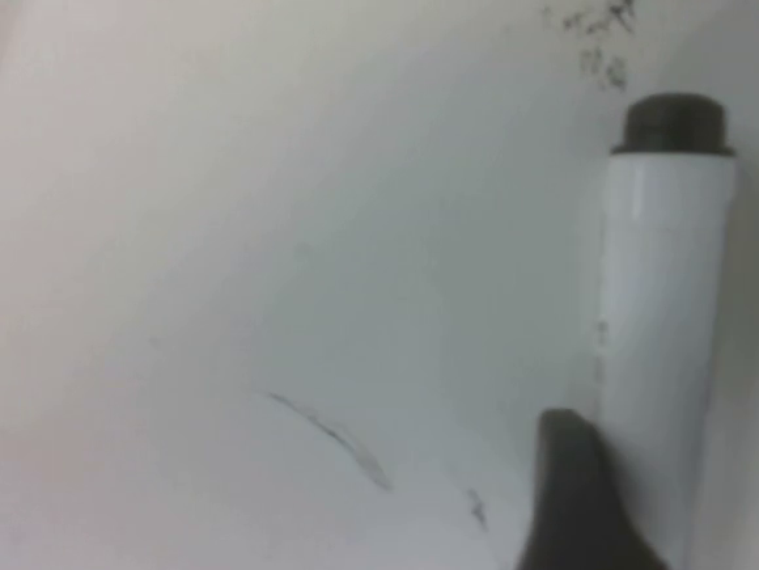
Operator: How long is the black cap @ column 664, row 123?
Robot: About 0.013 metres.
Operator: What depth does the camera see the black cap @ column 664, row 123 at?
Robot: About 0.108 metres.
